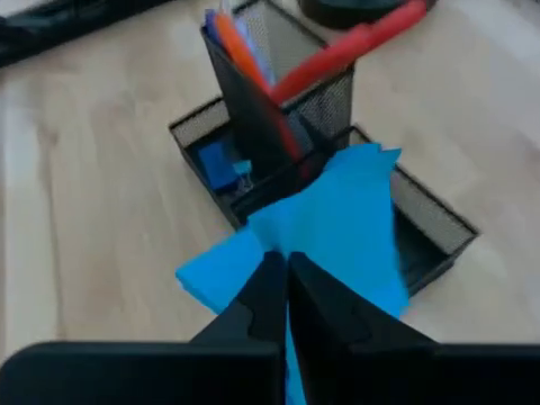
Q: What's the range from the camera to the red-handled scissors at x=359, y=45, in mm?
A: 157 mm
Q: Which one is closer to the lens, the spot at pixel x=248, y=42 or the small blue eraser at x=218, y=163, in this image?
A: the spot at pixel x=248, y=42
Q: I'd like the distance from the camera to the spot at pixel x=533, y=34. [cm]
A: 34.4 cm
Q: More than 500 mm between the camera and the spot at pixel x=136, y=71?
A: nope
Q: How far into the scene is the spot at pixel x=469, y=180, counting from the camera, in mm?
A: 280 mm
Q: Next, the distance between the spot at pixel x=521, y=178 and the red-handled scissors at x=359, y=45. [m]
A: 0.194 m
